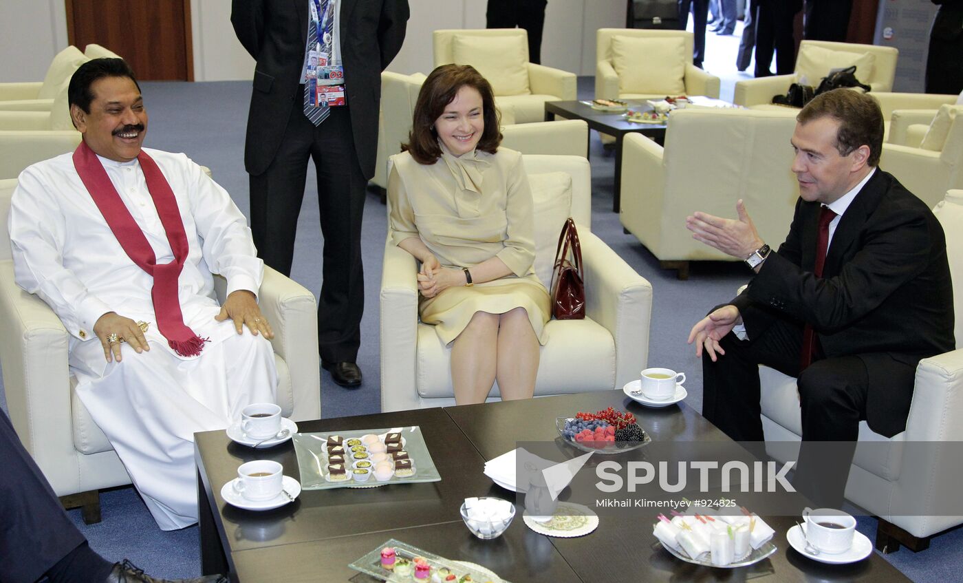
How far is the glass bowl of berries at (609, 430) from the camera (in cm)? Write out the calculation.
Opposite edges: (561, 438), (640, 425)
Physical size ≈ 19.3 cm
Size in the image = √((640 - 561)² + (438 - 425)²) = 80 px
Focal length ≈ 990 px
Distance = focal length × physical size / size in the image = 990 × 19.3 / 80 = 238.8 cm
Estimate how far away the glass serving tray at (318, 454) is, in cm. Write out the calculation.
Opposite edges: (297, 463), (430, 455)
Physical size ≈ 30.5 cm
Size in the image = √((430 - 297)² + (463 - 455)²) = 133 px
Distance = focal length × physical size / size in the image = 990 × 30.5 / 133 = 227.0 cm
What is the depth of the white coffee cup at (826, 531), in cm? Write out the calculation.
Opposite edges: (802, 529), (855, 529)
Physical size ≈ 10.1 cm
Size in the image = 855 - 802 = 53 px
Distance = focal length × physical size / size in the image = 990 × 10.1 / 53 = 188.7 cm
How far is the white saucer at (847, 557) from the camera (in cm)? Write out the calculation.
Opposite edges: (787, 541), (873, 550)
Physical size ≈ 16.7 cm
Size in the image = √((873 - 787)² + (550 - 541)²) = 86 px
Distance = focal length × physical size / size in the image = 990 × 16.7 / 86 = 192.2 cm
